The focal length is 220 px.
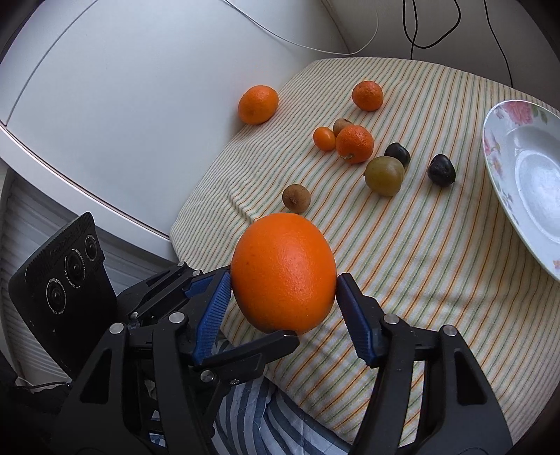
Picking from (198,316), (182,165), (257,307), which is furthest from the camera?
(182,165)

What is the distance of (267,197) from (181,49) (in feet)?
0.915

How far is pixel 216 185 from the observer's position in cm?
30.5

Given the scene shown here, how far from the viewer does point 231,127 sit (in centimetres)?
35.1

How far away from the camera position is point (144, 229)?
324 millimetres

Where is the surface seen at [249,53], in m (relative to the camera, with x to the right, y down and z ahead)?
(-0.057, -0.300, 0.296)

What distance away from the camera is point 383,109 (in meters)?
0.208

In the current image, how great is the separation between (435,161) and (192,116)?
33.7 cm

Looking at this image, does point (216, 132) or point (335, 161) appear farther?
point (216, 132)

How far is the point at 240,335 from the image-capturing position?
178 millimetres

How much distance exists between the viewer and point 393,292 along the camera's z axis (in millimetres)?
128

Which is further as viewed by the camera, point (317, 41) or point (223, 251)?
point (317, 41)

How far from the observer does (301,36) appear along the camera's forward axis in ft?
1.074

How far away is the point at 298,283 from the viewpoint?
9.7 centimetres

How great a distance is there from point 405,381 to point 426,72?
1.087 feet

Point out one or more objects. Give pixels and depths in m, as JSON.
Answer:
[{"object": "white wall", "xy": [123, 88], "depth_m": 0.204}, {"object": "striped cloth", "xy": [438, 273], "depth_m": 0.115}, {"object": "big orange", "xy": [284, 273], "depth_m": 0.098}]

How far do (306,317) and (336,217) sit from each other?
10.4cm

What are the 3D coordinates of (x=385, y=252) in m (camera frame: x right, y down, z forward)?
(0.076, 0.023, 0.144)
